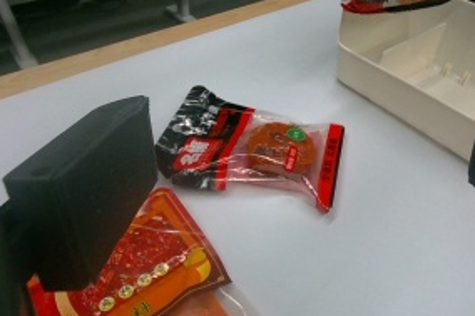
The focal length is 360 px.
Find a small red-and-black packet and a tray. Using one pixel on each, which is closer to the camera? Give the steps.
Small red-and-black packet: at (260, 147), depth ≈ 30.4 cm
Tray: at (403, 89), depth ≈ 35.1 cm
Depths: 30.4 < 35.1
Closer: small red-and-black packet
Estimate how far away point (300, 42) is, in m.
0.494
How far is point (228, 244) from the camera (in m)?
0.256
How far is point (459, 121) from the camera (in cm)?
31.9
